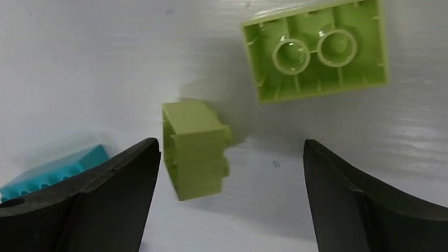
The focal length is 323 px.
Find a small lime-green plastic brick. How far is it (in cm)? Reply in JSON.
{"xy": [195, 148], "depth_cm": 12.6}
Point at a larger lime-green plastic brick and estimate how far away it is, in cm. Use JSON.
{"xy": [317, 48], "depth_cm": 11.2}
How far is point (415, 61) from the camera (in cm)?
12.6
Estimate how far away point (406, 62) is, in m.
0.127
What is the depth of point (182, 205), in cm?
17.8
